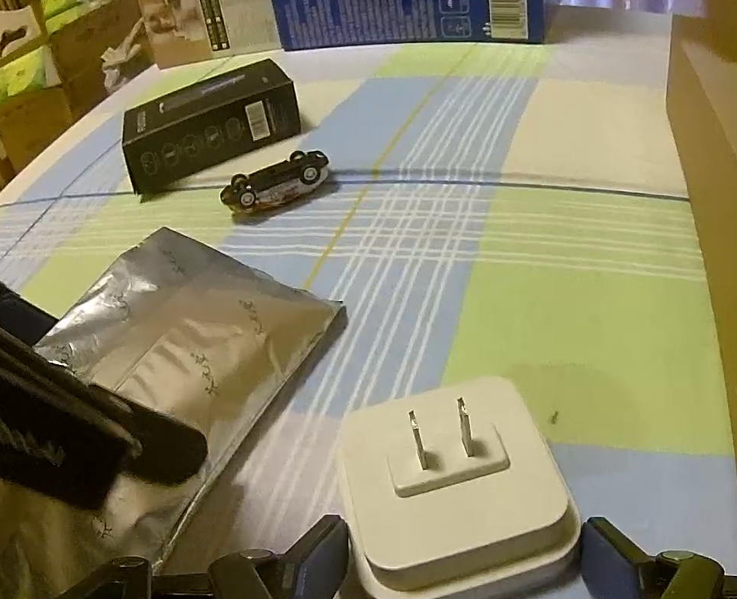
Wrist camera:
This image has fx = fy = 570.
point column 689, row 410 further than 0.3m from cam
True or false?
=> False
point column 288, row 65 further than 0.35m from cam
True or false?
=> True
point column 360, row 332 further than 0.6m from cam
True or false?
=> False
